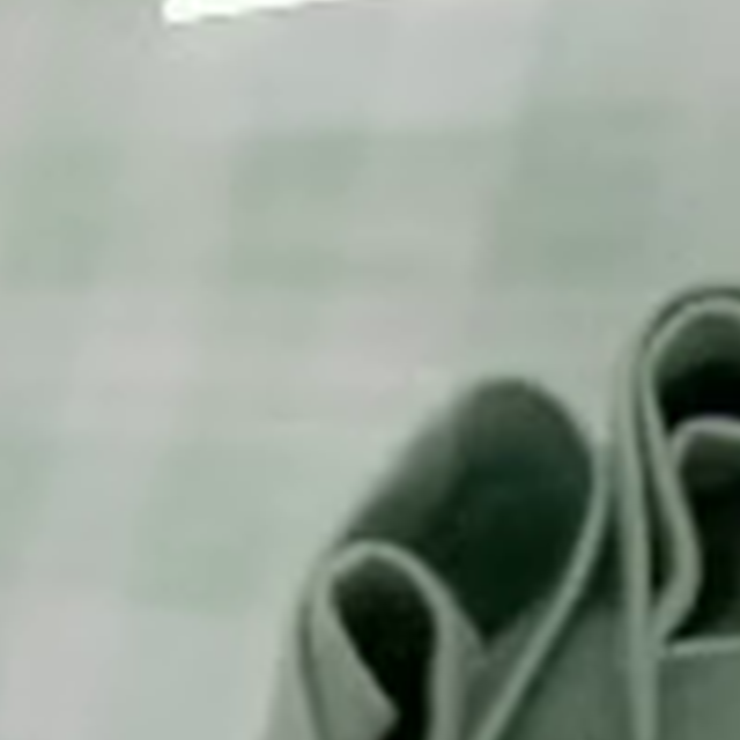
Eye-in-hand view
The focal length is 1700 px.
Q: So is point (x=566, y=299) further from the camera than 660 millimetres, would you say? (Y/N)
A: N.
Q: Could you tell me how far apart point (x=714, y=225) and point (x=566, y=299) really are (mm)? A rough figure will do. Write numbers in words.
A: Thirty-three millimetres.
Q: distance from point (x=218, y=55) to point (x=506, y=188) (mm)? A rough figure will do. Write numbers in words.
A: One hundred four millimetres.
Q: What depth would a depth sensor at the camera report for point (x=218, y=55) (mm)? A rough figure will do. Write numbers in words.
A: Four hundred thirty-six millimetres.
